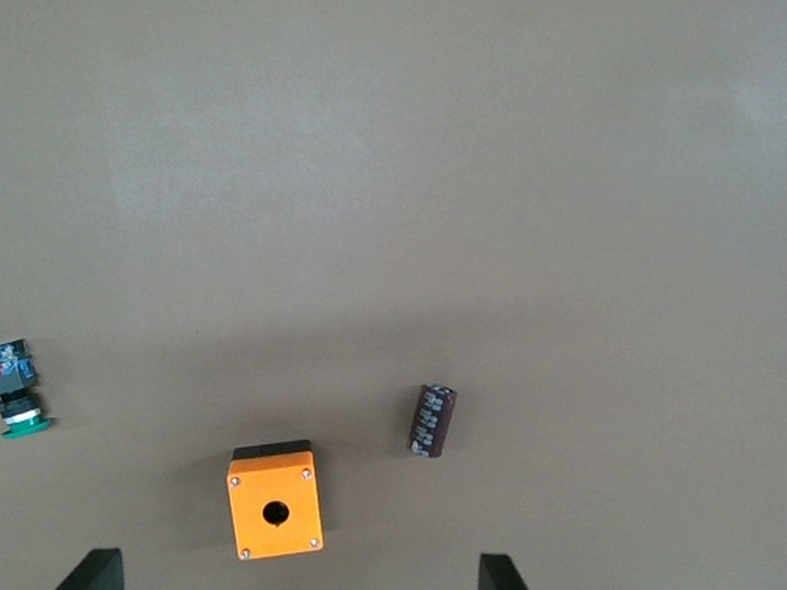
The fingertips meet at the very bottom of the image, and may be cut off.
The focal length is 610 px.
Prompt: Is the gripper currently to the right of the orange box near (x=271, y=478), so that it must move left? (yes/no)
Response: Yes.

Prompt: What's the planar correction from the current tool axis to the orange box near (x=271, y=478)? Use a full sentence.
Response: Aligning the claw with the orange box near (x=271, y=478) in the end effector's frame takes 4.8 cm left and 8.5 cm down.

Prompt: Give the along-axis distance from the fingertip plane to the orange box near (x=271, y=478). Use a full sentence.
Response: The approach depth from the fingertips to the orange box near (x=271, y=478) is about 32.6 cm.

